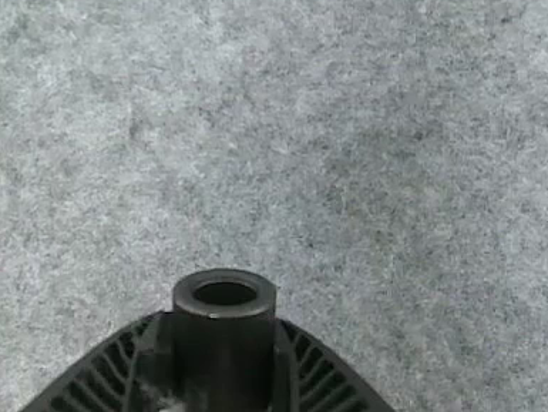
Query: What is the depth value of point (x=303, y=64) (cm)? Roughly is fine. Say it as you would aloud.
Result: twenty-five centimetres
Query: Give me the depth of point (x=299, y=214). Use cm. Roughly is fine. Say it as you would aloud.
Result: twenty-four centimetres
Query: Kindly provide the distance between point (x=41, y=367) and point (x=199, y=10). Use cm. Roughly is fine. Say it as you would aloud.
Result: fifteen centimetres
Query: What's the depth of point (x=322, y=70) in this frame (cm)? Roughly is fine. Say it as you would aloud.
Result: twenty-five centimetres
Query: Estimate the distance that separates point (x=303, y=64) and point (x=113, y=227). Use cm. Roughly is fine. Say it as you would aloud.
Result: ten centimetres
